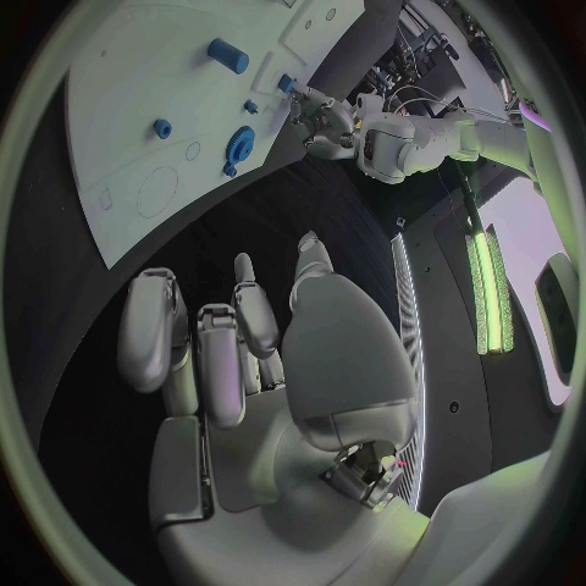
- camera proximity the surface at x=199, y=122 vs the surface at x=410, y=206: The surface at x=199, y=122
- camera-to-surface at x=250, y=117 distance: 0.7 feet
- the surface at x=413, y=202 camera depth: 7.8 feet
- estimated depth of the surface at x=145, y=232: 0.6 feet
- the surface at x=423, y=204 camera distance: 7.7 feet
